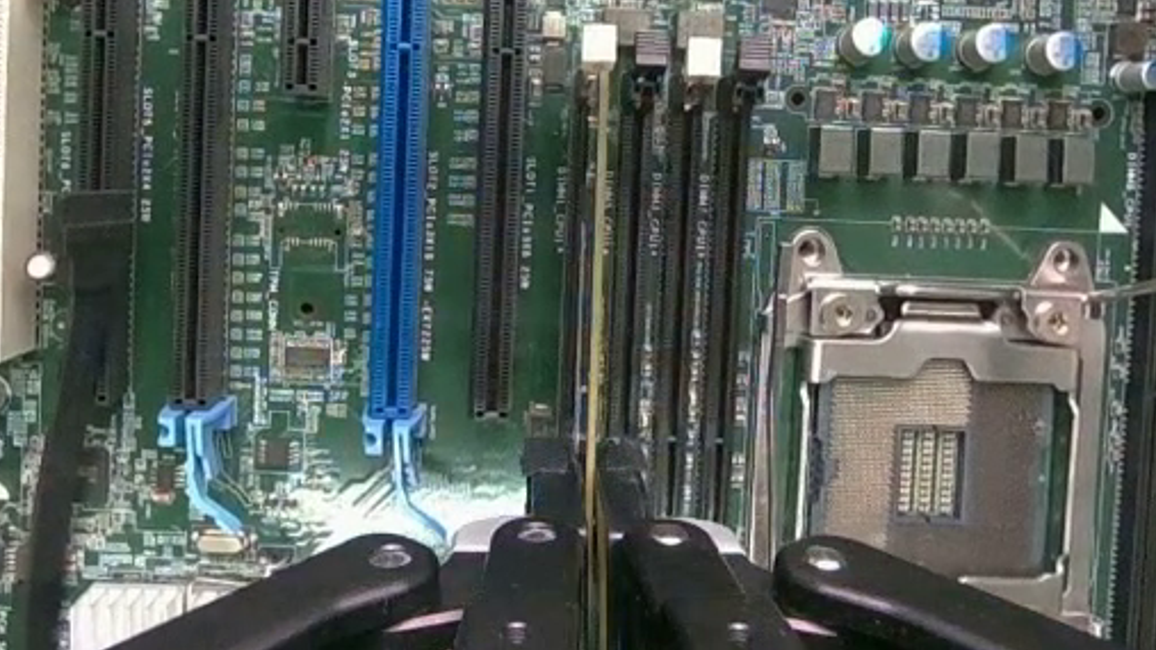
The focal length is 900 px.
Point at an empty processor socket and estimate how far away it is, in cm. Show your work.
Location: (931, 459)
Edges: (772, 418), (1102, 436)
Size in pixels = sqrt((1102 - 772)^2 + (436 - 418)^2) = 330 px
True size: about 7.3 cm
Distance = focal length * true size / size in pixels = 900 * 7.3 / 330 = 19.9 cm
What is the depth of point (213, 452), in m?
0.181
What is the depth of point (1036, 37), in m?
0.192
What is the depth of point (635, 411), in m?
0.190
